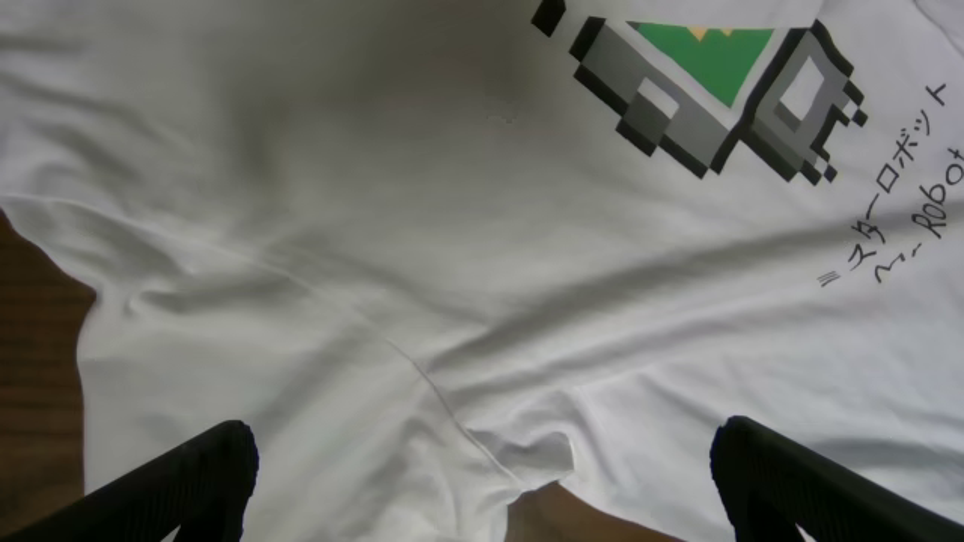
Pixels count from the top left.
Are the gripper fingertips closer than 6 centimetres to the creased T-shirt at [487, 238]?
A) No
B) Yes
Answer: A
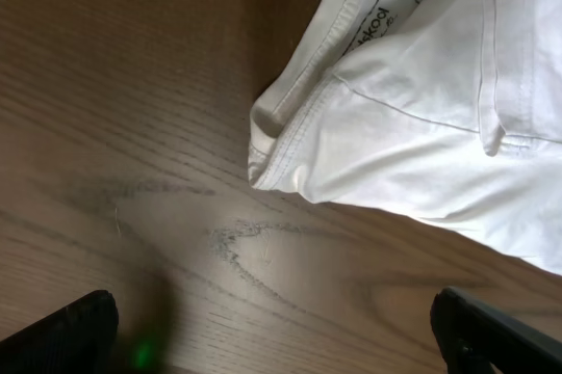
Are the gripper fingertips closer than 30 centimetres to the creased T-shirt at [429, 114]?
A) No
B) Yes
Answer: B
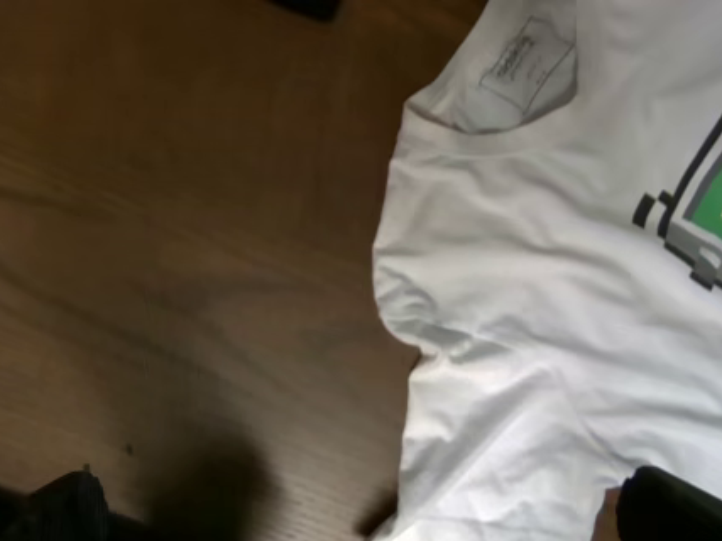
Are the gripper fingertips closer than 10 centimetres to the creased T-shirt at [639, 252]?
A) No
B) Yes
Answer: A
